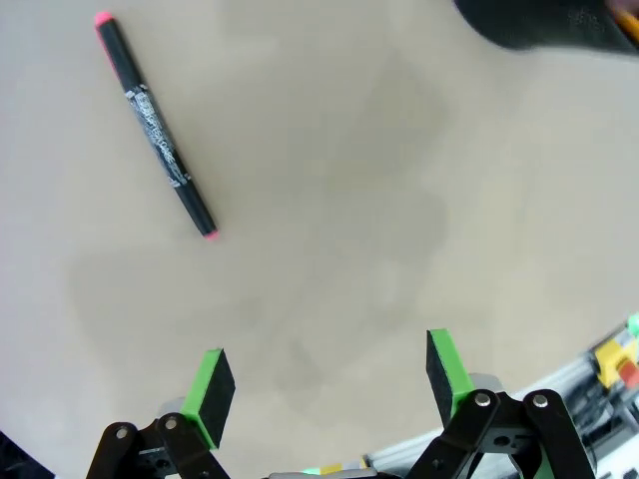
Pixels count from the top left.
- When you look at this picture and think about how far things are from the camera, which would you say is nearer, pixel (313, 393) or pixel (197, 111)?
- pixel (197, 111)
- Work out which of pixel (295, 466) and pixel (338, 80) is closer to the camera.
- pixel (338, 80)
- What distance separates pixel (603, 173) from the camera?
- 197 mm
- Give me the range from the camera to pixel (234, 346).
- 238 mm
